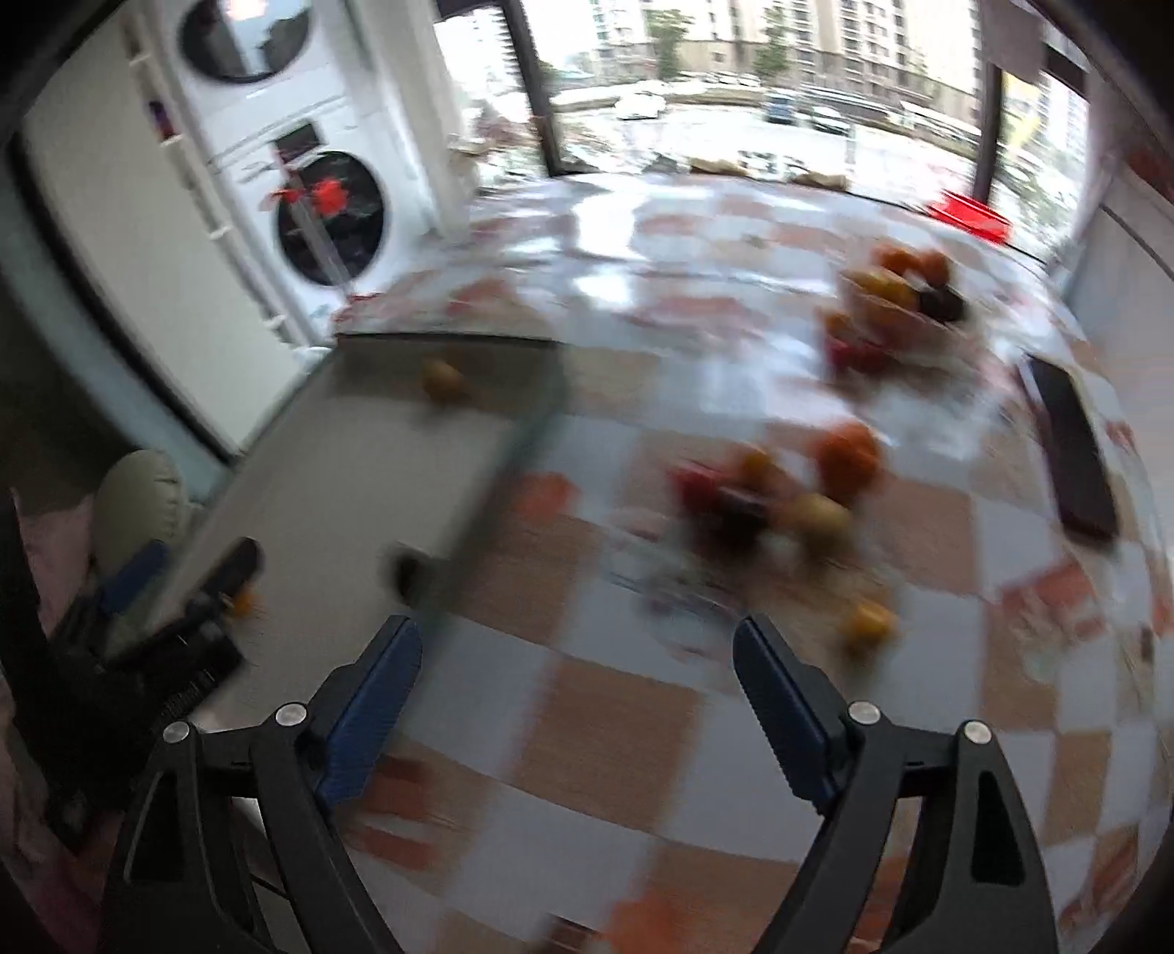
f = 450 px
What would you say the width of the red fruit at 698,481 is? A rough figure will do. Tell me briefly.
Around 22mm across.
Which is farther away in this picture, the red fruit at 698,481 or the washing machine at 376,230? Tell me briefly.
The washing machine, I'd say.
